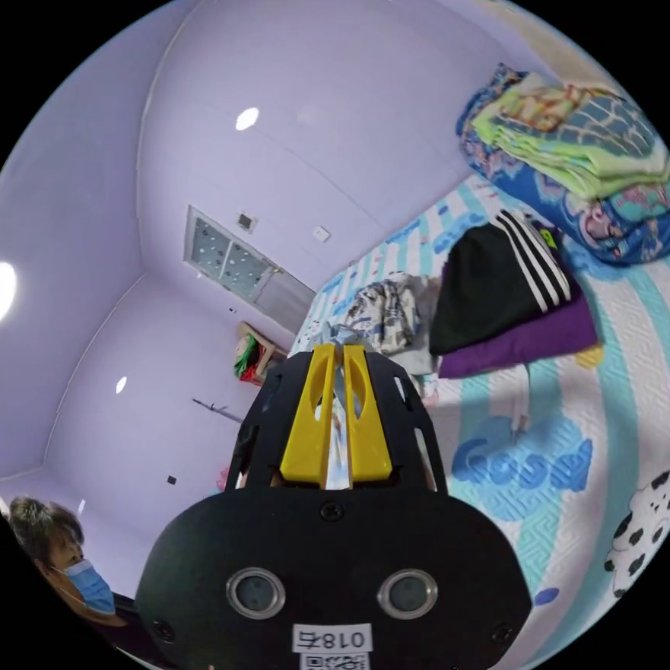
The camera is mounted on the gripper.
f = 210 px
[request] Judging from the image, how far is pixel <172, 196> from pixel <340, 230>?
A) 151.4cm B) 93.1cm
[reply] A) 151.4cm
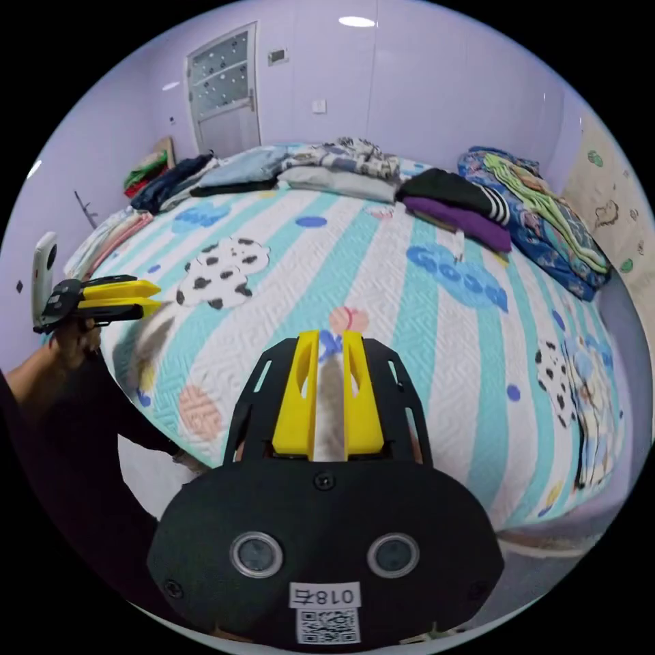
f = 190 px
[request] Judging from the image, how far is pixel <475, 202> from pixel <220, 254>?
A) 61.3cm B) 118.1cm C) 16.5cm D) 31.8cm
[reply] A) 61.3cm
